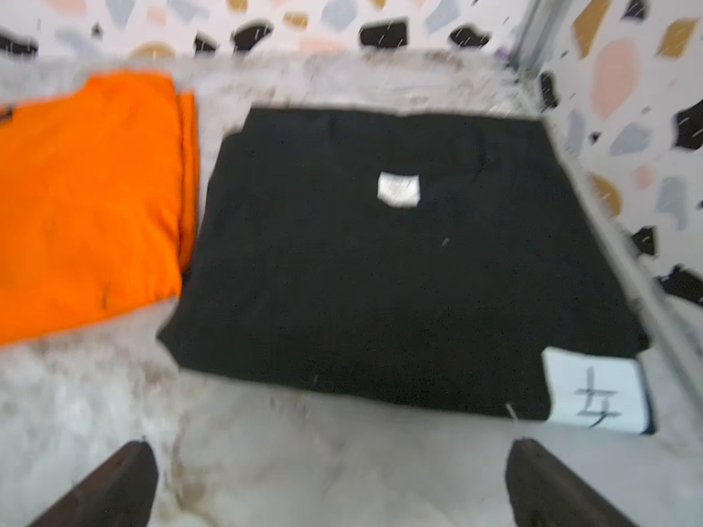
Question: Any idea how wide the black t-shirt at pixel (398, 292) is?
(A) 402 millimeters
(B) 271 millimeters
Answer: (B) 271 millimeters

